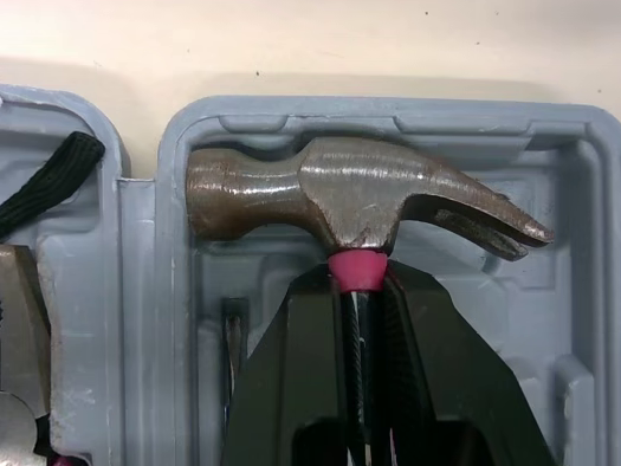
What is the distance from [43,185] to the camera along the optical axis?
0.369 ft

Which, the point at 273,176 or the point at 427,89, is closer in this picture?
the point at 273,176

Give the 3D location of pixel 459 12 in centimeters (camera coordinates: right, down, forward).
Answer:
(4.5, -6.7, 13.9)

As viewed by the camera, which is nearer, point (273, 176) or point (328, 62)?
point (273, 176)

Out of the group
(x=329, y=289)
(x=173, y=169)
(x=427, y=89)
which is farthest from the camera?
(x=427, y=89)

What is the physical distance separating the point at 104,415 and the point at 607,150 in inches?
5.42

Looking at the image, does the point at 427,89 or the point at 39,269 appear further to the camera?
the point at 427,89

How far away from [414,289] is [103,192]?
7.4cm

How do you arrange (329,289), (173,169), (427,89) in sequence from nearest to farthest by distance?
(329,289), (173,169), (427,89)

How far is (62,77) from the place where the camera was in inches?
5.34

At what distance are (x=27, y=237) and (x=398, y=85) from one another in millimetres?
109

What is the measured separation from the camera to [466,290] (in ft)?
0.394

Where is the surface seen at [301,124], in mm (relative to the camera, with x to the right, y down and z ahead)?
(-2, -25, 109)

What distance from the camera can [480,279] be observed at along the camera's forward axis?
0.121 metres

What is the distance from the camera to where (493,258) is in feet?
0.412

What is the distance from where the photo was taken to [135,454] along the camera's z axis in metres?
0.108

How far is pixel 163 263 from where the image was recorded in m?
0.109

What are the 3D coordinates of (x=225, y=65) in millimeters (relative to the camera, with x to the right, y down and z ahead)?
(-25, -49, 138)

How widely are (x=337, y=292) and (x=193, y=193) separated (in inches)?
1.52

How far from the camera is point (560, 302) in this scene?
127mm

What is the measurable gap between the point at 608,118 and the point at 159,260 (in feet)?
0.376

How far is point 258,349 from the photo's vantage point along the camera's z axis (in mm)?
72

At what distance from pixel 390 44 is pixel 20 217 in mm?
112
